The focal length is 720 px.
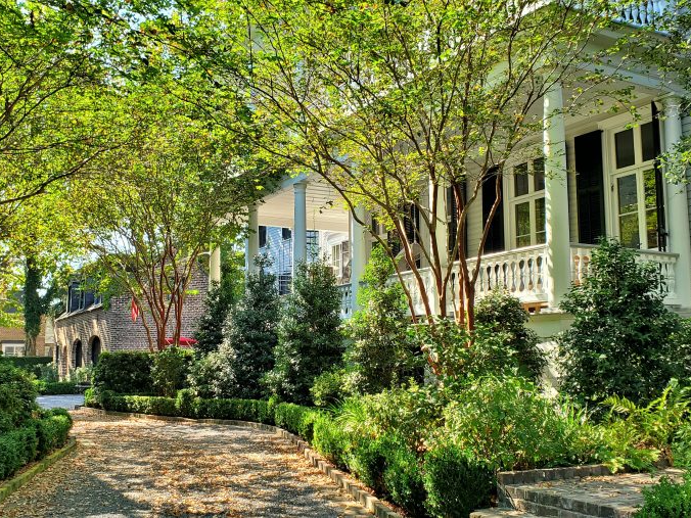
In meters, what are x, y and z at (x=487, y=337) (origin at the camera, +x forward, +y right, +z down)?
(9.22, 1.81, 1.00)

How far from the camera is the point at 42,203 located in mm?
16912

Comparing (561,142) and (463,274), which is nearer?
(463,274)

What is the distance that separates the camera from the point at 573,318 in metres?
10.6

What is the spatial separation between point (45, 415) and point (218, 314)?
776 centimetres

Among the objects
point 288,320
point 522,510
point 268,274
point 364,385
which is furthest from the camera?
point 268,274

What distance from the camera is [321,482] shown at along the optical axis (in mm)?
9382

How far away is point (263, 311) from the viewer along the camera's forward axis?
1797cm

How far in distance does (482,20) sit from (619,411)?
192 inches

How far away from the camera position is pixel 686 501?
4741mm

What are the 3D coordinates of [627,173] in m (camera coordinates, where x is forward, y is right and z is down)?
(14.77, 5.75, -1.75)

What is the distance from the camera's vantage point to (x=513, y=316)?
11.3 meters

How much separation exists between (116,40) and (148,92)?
1.84m

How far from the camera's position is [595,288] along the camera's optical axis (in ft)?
31.0

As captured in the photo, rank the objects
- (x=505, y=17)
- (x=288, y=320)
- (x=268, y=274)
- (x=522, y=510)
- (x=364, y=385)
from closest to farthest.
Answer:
(x=522, y=510) → (x=505, y=17) → (x=364, y=385) → (x=288, y=320) → (x=268, y=274)

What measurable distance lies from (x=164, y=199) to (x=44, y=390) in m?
17.8

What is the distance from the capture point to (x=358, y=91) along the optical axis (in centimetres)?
969

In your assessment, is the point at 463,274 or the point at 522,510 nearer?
the point at 522,510

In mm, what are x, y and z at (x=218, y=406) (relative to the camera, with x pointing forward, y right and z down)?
(16996, -2994, 3463)

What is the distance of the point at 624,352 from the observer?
29.3 ft

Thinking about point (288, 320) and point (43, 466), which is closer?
point (43, 466)

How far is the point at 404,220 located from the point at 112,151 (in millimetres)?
7568

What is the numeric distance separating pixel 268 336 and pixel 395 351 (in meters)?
6.44
